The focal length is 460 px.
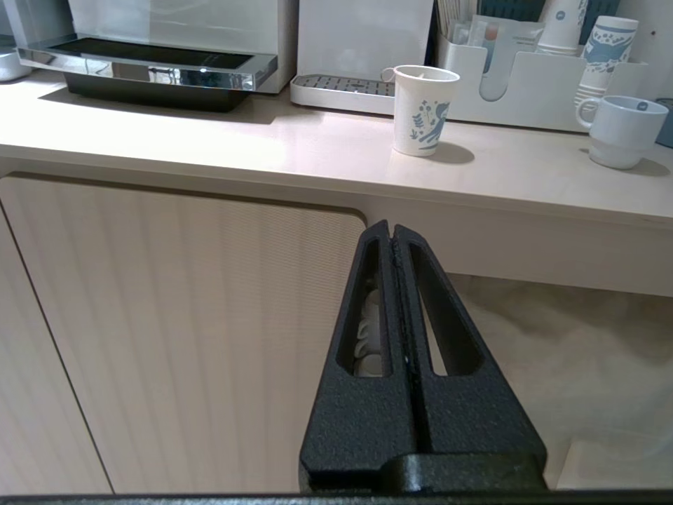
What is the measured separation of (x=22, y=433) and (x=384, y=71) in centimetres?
82.1

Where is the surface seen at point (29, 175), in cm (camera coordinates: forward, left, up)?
(50.0, 32.6, 8.2)

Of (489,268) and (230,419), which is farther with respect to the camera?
(230,419)

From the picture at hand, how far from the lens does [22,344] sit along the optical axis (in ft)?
2.10

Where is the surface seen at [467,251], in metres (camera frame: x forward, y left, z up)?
(0.510, -0.148, 0.001)

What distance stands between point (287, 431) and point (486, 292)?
411 millimetres

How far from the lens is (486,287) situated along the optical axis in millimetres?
801

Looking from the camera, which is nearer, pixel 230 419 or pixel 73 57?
pixel 73 57

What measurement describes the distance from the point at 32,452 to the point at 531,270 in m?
0.85

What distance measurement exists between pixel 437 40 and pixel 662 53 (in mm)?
344

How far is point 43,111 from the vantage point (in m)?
0.57

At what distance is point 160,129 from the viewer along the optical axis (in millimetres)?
549

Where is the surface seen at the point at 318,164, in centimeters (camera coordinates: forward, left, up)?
(49.6, 1.8, 9.5)

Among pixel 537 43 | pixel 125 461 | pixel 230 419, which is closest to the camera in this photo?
pixel 537 43

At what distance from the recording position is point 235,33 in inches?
25.61

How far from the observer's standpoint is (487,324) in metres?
0.76

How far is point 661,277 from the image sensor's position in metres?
0.51

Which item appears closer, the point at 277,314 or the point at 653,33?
the point at 277,314

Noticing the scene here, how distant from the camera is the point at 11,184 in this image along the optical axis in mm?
501

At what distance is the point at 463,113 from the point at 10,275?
63.1cm

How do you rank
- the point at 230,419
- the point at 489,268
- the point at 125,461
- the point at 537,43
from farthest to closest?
the point at 125,461, the point at 230,419, the point at 537,43, the point at 489,268

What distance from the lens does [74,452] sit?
783mm

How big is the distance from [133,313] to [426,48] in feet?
1.81
